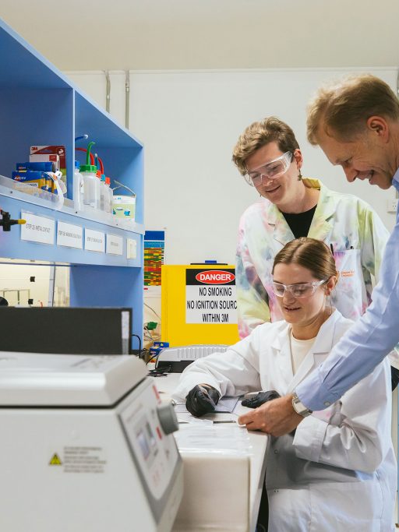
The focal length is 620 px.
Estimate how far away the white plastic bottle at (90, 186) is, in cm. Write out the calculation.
Endpoints: (90, 164), (92, 207)
Physical size ≈ 15.9 cm
Size in pixels = sqrt((92 - 90)^2 + (207 - 164)^2) = 43 px
Depth = focal length * physical size / size in pixels = 620 * 15.9 / 43 = 229.3 cm
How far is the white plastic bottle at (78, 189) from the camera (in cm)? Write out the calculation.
Endpoints: (76, 161), (78, 212)
Physical size ≈ 17.5 cm
Size in pixels = sqrt((78 - 76)^2 + (212 - 161)^2) = 51 px
Depth = focal length * physical size / size in pixels = 620 * 17.5 / 51 = 212.7 cm
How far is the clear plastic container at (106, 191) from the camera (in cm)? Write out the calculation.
Endpoints: (106, 176), (106, 212)
Physical size ≈ 14.5 cm
Size in pixels = 212 - 176 = 36 px
Depth = focal length * physical size / size in pixels = 620 * 14.5 / 36 = 249.7 cm
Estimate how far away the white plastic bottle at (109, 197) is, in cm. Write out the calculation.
Endpoints: (108, 177), (109, 213)
Physical size ≈ 15.2 cm
Size in pixels = sqrt((109 - 108)^2 + (213 - 177)^2) = 36 px
Depth = focal length * physical size / size in pixels = 620 * 15.2 / 36 = 261.8 cm
